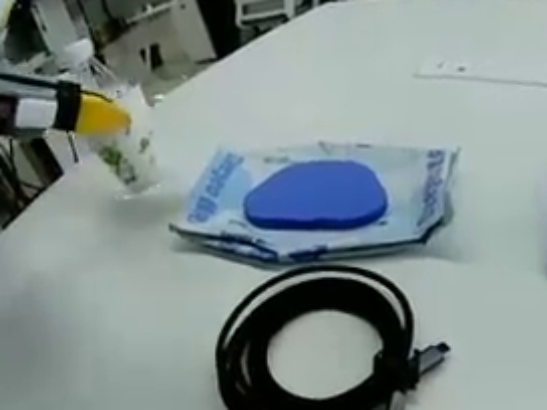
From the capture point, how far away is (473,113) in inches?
14.68

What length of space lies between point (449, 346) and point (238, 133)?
355mm

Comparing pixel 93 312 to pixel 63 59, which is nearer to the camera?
pixel 93 312

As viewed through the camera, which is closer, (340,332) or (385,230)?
(340,332)

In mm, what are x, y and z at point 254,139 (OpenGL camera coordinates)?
(-21, 70, -456)

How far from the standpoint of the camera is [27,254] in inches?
16.91

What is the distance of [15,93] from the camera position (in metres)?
0.240

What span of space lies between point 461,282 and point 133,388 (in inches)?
8.00

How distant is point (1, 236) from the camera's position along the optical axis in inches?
19.99

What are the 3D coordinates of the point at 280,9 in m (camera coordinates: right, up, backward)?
(0.018, 1.357, -2.728)

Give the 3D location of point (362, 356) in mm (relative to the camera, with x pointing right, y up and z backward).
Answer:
(45, -76, -202)

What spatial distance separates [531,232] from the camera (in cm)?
23.2

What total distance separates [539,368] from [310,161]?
0.235 meters

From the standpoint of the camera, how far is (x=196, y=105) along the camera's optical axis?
2.055 ft

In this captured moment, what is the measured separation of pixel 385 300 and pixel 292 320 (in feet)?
0.180

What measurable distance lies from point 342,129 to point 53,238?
0.333 meters

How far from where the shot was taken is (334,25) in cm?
82.9

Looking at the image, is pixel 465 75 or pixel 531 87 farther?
pixel 465 75

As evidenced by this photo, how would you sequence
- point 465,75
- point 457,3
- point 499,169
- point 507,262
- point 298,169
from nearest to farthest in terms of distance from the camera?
point 507,262
point 499,169
point 298,169
point 465,75
point 457,3

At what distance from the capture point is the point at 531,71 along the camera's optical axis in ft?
1.388

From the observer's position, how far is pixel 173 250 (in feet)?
1.091

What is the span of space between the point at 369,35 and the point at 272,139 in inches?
15.04

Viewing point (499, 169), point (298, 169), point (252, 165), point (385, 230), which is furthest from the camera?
point (252, 165)
